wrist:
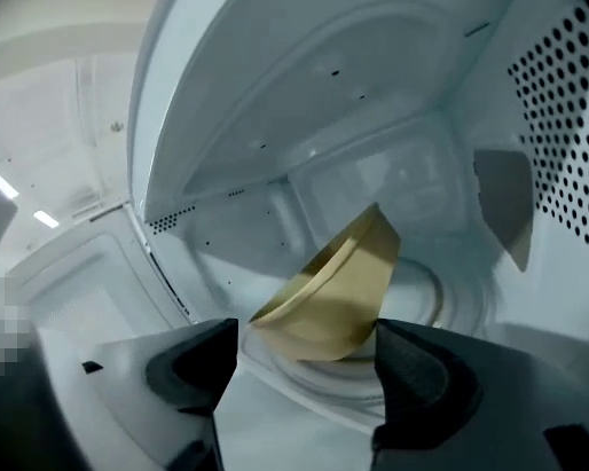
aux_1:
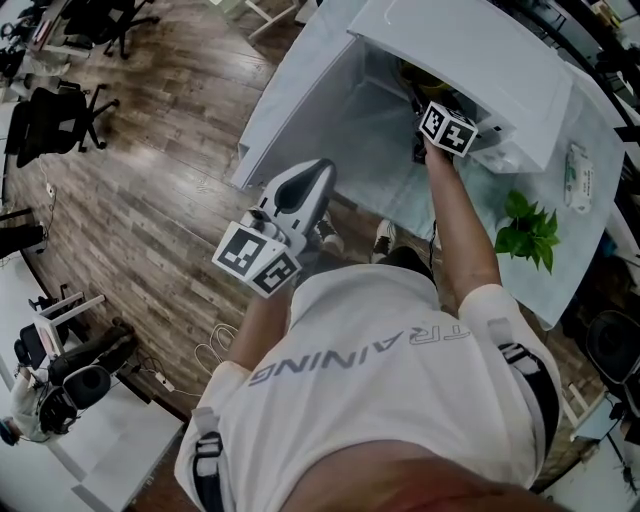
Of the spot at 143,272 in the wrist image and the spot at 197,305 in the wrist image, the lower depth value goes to the spot at 143,272 in the wrist image.
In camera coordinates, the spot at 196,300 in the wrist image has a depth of 205 mm.
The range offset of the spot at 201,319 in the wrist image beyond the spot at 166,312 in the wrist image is 28 mm.
